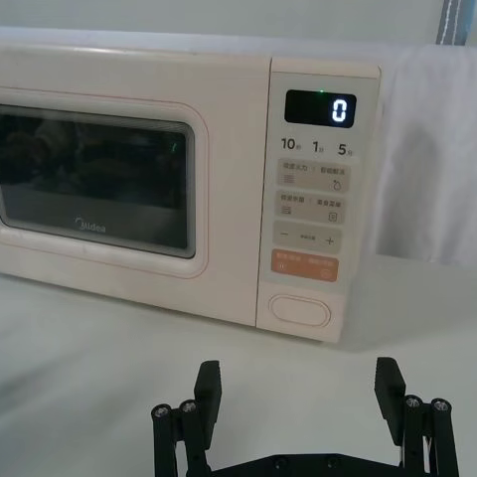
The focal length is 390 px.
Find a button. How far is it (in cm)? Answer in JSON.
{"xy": [299, 310], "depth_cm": 36.1}
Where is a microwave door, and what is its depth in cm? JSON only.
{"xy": [110, 79], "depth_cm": 32.4}
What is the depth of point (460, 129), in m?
0.59
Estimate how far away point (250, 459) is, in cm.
26.4
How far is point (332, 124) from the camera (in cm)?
29.6
